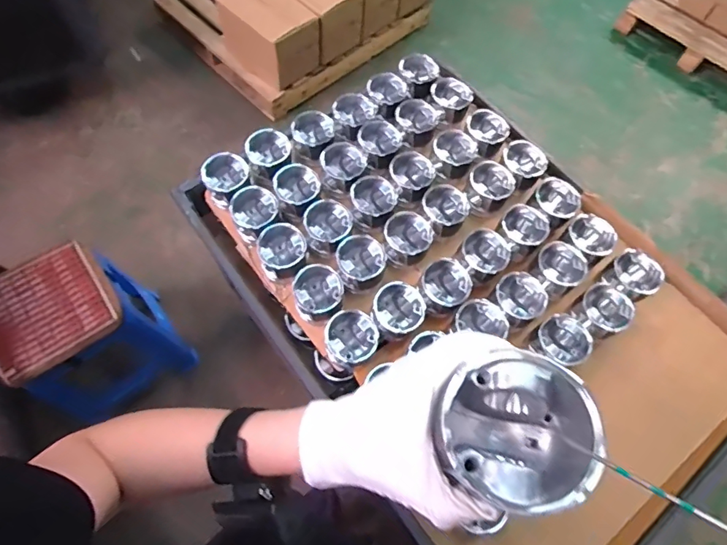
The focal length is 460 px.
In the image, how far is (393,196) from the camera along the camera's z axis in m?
0.944

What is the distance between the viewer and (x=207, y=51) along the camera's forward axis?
2.070 metres

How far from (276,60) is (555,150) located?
45.95 inches

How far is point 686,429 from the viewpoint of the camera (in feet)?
2.825

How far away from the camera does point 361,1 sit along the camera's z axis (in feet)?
6.120

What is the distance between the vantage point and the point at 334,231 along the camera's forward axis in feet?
3.088

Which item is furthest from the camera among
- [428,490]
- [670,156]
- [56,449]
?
[670,156]

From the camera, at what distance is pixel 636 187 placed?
6.177 ft

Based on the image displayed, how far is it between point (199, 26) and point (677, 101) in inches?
84.27

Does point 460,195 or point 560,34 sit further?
point 560,34

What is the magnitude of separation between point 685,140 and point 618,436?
5.903ft

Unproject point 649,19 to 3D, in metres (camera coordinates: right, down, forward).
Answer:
(1.406, -1.246, 2.269)

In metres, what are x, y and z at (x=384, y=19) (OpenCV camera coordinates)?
(0.090, -1.112, 2.025)

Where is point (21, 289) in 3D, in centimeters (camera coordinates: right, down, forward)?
(-78.8, 3.9, 106.3)

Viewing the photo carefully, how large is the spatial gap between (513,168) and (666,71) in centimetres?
184.6

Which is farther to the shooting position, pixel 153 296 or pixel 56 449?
pixel 153 296

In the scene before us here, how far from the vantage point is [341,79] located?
6.939 feet

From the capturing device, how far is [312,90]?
79.37 inches

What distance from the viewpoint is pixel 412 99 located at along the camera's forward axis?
1.052 m

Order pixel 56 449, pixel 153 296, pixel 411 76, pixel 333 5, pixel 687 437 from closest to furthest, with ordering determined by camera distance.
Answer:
pixel 56 449
pixel 687 437
pixel 411 76
pixel 153 296
pixel 333 5

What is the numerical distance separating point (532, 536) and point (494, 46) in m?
2.143

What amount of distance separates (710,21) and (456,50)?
44.05 inches
